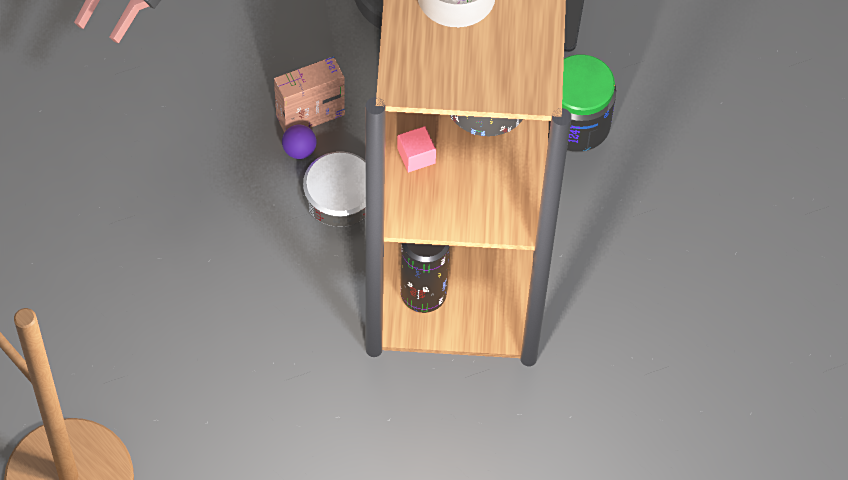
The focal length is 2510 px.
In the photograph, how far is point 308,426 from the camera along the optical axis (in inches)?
109.61

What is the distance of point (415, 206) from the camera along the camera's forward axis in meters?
2.605

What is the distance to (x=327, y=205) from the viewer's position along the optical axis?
2874 mm

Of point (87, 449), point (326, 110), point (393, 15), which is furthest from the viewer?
point (326, 110)

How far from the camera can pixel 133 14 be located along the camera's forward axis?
105.47 inches

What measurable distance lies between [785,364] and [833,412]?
77 millimetres

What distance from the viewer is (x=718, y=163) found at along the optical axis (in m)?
2.951

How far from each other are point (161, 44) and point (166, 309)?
35.5cm

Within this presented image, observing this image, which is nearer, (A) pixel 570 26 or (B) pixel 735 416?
(B) pixel 735 416

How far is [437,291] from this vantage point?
9.185 ft

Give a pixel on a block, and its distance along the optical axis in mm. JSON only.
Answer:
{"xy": [416, 149], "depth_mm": 2601}

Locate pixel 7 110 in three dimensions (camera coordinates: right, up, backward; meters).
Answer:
(-0.493, 0.153, -2.964)

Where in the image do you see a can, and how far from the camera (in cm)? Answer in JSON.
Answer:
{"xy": [424, 276], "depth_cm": 275.7}

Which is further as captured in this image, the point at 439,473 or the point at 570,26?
the point at 570,26

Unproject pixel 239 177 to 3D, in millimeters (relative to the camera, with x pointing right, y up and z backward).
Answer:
(-216, 73, -2929)

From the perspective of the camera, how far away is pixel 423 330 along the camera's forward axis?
283.2 cm

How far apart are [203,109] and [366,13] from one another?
0.230 m

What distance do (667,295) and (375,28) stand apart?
0.491 meters

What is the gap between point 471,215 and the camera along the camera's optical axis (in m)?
2.601
